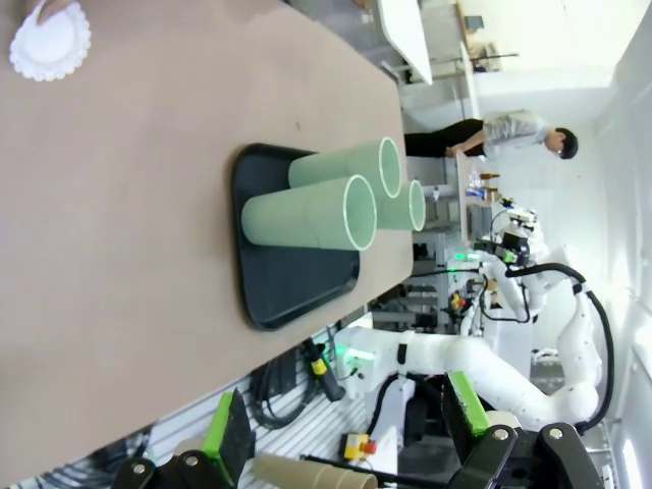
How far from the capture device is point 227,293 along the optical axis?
458 mm

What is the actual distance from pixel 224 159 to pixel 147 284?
0.19 m

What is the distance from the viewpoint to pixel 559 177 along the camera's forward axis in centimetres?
417.0

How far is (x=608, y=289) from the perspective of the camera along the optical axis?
3.73 meters

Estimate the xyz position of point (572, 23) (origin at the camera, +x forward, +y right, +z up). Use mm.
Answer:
(3357, 3180, 2923)

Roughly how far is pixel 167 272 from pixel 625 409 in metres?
4.64

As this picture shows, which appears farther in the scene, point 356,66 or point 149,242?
point 356,66

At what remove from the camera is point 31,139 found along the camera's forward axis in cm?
23.9

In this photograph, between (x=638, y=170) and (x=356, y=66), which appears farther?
(x=638, y=170)

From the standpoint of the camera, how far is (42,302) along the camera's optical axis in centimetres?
25.3

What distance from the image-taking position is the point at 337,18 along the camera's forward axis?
2.64 metres

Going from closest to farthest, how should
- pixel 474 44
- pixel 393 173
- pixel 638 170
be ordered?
pixel 393 173
pixel 638 170
pixel 474 44

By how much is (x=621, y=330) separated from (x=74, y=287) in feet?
15.79

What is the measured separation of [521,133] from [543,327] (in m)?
3.04

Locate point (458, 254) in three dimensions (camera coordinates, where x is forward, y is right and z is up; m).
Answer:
(2.635, 0.990, -0.026)

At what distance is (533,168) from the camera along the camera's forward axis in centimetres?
438.4

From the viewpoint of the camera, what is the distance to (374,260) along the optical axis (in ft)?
2.83

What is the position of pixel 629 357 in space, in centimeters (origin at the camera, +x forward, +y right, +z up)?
(294.6, 331.3, -116.0)

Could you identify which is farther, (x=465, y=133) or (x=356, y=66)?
(x=465, y=133)

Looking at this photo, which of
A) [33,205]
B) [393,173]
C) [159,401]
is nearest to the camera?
[33,205]

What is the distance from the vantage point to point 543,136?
211.3 centimetres

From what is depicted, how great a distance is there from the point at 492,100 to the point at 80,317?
421.7cm

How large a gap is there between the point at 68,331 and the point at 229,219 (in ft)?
0.81
